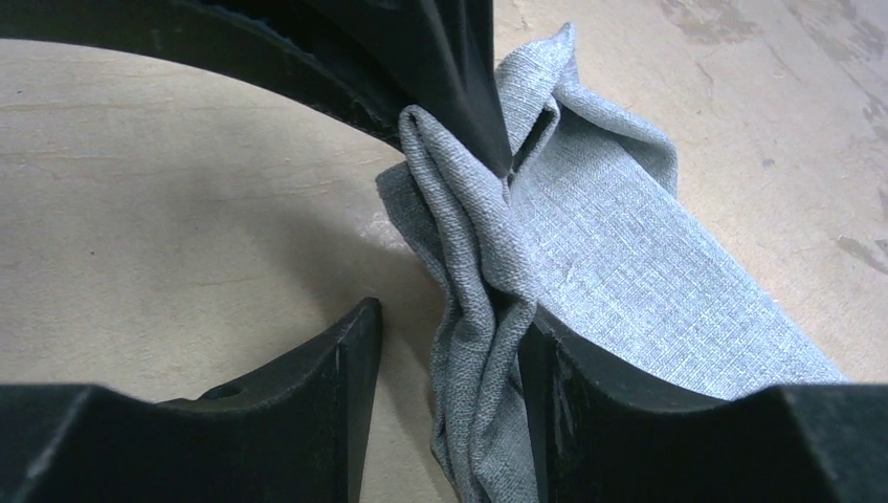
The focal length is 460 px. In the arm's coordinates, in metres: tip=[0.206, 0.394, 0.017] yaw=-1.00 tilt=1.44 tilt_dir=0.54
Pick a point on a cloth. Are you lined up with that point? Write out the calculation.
Cloth: pixel (575, 238)
Going straight down, the gripper lands at: (447, 305)
Gap right in the picture ≈ 0.051 m
Gap up in the picture ≈ 0.033 m
Picture right, in the arm's axes = (cos(yaw), sin(yaw)) = (cos(-1.00), sin(-1.00)) = (0.540, -0.841)
Picture up, in the arm's axes = (-sin(yaw), cos(yaw)) = (0.841, 0.540)
Move = gap right · picture right + gap up · picture up = 0.051 · (0.540, -0.841) + 0.033 · (0.841, 0.540) = (0.055, -0.025) m
Target = tip + move = (0.206, 0.394) + (0.055, -0.025) = (0.261, 0.369) m
Length of the move = √(0.055² + (-0.025)²) = 0.060 m
Lined up (within 0.02 m)? 0.060 ≥ 0.02, so no
